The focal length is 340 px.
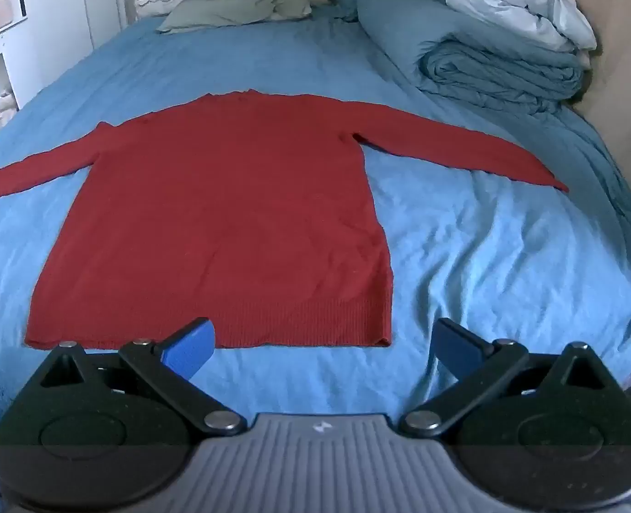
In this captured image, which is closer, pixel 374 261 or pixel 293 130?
pixel 374 261

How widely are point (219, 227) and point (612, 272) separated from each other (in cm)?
61.7

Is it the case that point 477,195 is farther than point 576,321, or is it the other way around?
point 477,195

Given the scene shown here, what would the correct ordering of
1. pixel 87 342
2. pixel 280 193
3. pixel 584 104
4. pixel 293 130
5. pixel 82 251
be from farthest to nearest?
pixel 584 104
pixel 293 130
pixel 280 193
pixel 82 251
pixel 87 342

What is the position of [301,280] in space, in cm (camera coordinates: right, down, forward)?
(-1.4, 2.4, 34.5)

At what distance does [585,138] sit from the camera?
677 mm

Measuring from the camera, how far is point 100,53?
104.0 centimetres

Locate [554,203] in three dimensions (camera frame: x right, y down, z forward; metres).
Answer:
(0.438, -0.096, 0.511)

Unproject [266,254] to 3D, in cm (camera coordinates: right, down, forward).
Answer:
(-5.1, -0.2, 35.6)

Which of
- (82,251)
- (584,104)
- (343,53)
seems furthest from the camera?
(343,53)

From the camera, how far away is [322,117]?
614 mm

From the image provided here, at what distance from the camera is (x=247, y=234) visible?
0.370 m

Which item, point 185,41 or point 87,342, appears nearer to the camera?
point 87,342

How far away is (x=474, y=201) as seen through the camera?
0.487 meters

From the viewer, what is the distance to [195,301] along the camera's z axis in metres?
0.312

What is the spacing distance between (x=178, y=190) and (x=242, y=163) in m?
0.103

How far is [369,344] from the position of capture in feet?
1.009

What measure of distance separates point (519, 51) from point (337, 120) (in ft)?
1.743

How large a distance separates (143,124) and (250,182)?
31.4 cm

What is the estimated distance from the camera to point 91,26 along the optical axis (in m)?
1.217

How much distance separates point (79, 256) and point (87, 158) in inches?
9.69

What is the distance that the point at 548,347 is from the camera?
326 mm

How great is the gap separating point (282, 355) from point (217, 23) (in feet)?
4.860
